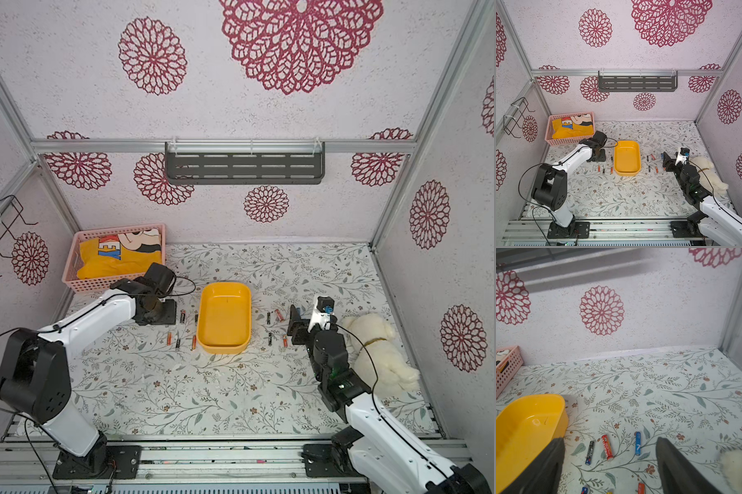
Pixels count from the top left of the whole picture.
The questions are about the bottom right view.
Prompt: Work out how far left or right the blue battery located at (637, 443) is from the claw. In cm, please.
Response: right: 5.6 cm

Prompt: Moving forward 6 cm along where it's aimed, does the hand stay short of the blue battery located at (637, 443)? Answer yes or no.
Response: yes

